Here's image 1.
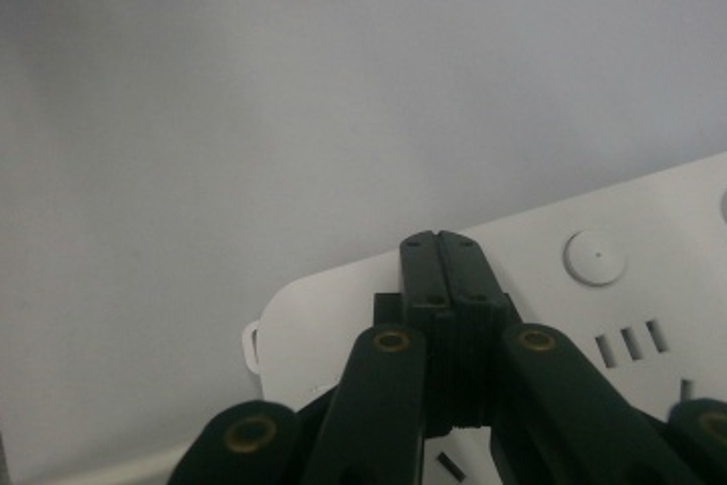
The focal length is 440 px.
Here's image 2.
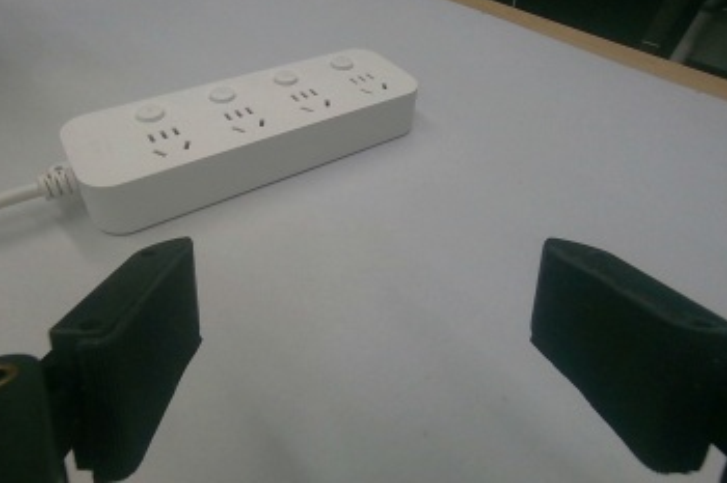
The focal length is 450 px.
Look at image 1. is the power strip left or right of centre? Right
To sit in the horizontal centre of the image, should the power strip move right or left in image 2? Right
